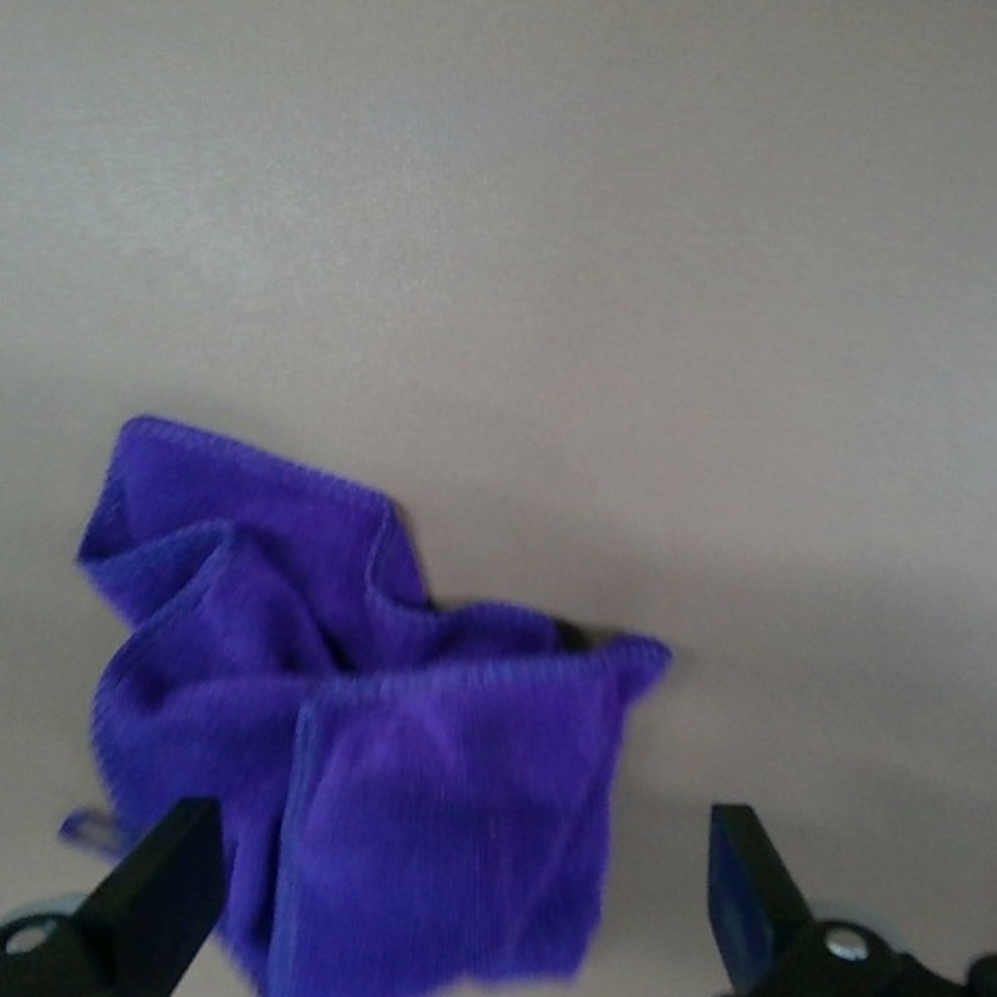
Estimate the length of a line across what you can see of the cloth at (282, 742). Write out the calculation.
True size ≈ 14.5 cm
Edges: (104, 680), (605, 856)
Apparent size = sqrt((605 - 104)^2 + (856 - 680)^2) = 531 px
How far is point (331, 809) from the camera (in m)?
0.199
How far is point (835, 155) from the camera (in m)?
0.220
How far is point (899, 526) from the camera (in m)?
0.232
